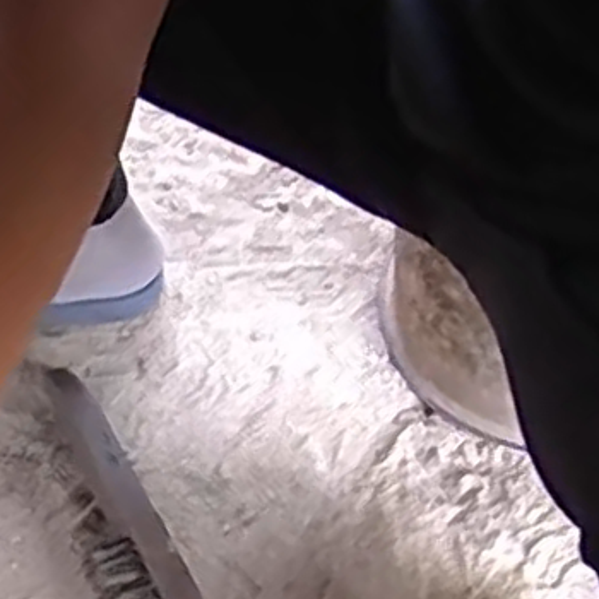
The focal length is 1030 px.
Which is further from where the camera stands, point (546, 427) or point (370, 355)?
point (370, 355)

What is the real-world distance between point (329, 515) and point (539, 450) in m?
0.298

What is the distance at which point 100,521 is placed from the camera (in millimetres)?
635

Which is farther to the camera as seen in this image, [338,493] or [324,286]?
[324,286]

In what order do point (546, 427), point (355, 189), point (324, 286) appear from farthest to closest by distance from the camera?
point (324, 286), point (355, 189), point (546, 427)

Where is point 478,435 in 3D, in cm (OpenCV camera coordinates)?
(11.7, 8.9, 68.1)

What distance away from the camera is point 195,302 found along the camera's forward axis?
739 millimetres

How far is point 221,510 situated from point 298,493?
0.170ft

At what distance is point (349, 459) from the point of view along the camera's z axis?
2.204ft

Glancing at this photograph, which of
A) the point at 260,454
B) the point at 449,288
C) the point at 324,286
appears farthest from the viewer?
the point at 324,286

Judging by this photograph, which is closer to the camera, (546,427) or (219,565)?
(546,427)

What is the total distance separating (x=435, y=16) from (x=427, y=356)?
0.298m

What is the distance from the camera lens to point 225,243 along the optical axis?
0.766 m

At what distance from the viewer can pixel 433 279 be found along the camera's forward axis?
0.610 metres

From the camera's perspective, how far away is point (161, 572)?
0.580 m

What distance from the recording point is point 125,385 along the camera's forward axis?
2.277 feet

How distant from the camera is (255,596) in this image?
2.033ft

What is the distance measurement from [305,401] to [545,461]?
1.088 feet

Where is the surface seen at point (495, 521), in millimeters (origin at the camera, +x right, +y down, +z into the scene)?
(123, 139, 647)

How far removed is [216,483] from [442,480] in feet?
0.478

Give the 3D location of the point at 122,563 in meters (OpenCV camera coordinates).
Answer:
(-0.103, 0.155, 0.587)

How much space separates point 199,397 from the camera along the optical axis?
0.689 metres

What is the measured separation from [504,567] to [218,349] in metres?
0.237
